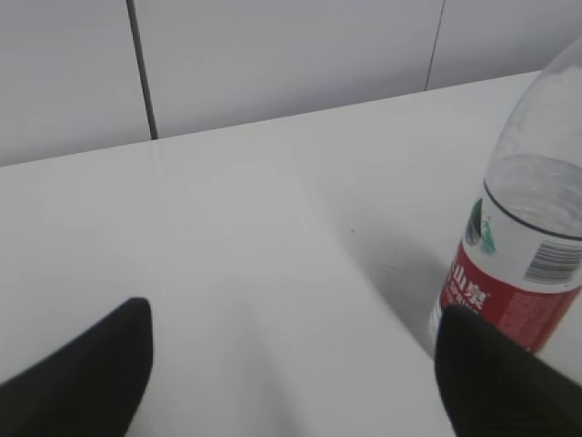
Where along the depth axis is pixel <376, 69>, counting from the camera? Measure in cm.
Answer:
61.4 cm
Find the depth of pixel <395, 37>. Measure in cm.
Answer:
59.6 cm
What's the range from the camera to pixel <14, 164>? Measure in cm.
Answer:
47.1 cm
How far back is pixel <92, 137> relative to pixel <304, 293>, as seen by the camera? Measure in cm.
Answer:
15.7 cm
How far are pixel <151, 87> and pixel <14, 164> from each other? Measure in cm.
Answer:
16.2 cm
